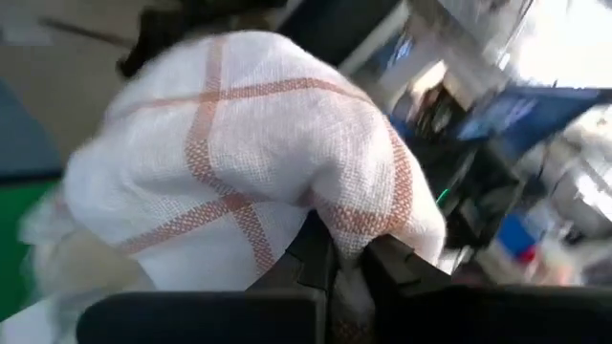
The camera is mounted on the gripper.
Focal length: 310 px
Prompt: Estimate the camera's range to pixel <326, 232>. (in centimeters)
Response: 8.9 centimeters.

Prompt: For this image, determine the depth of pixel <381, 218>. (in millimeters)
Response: 85 millimeters.

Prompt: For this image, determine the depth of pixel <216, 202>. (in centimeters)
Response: 9.7 centimeters.

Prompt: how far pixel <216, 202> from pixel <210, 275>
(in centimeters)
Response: 2.6 centimeters.

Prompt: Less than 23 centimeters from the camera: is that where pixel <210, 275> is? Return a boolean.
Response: True

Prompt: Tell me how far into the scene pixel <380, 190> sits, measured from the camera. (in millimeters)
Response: 85 millimeters.

